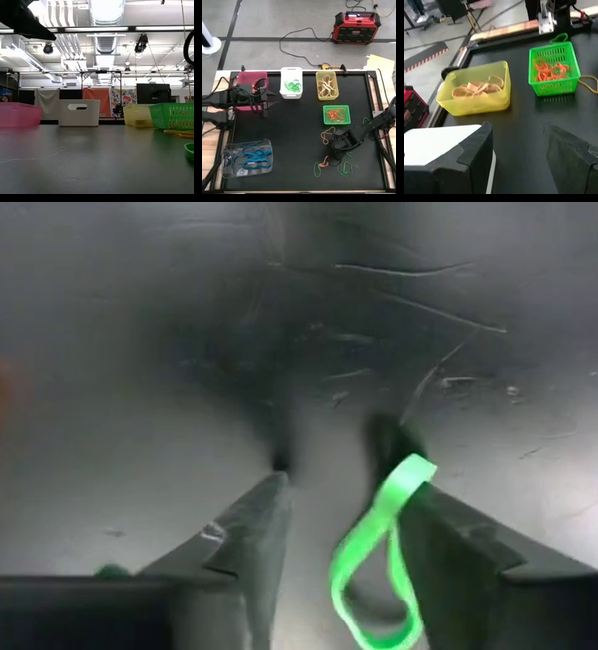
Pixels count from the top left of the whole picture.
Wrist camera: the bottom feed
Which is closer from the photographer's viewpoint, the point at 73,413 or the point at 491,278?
the point at 491,278

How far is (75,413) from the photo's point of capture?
0.110m

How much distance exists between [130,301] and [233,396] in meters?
0.032

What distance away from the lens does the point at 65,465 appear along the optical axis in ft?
0.387

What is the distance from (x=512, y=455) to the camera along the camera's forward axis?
103 millimetres

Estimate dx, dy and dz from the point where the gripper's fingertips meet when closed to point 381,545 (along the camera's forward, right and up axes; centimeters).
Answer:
(0.9, 1.1, -1.7)

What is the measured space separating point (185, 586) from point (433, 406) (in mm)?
78

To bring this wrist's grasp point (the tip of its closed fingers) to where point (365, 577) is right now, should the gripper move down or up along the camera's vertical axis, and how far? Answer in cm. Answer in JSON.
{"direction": "down", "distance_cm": 2.8}

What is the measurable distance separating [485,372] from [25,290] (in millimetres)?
110

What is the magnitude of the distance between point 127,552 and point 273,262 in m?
0.100

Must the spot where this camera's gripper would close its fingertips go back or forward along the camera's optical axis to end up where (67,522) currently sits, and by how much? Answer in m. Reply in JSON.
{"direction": "forward", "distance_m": 0.019}

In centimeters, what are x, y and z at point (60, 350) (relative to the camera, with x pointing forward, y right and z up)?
(10.2, -6.0, 1.9)

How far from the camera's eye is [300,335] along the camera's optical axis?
9.4cm

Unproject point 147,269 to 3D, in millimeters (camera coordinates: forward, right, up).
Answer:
(92, -34, 35)

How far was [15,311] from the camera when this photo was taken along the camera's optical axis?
0.099 meters

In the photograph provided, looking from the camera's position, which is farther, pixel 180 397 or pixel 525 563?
pixel 180 397

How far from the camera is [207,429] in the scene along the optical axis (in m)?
0.108

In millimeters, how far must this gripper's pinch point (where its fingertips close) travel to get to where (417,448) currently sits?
22

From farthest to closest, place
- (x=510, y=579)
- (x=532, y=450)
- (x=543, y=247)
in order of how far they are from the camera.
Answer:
(x=532, y=450) > (x=543, y=247) > (x=510, y=579)

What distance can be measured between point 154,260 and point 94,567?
101 mm

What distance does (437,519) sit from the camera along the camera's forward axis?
79 mm

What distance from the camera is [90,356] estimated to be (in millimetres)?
102

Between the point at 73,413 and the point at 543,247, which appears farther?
the point at 73,413

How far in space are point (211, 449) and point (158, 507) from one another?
0.028 m

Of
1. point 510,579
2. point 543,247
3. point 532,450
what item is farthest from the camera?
point 532,450

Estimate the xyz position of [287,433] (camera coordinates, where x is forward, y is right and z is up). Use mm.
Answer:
(106, -3, -2)

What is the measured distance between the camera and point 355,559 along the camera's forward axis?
11.8 centimetres
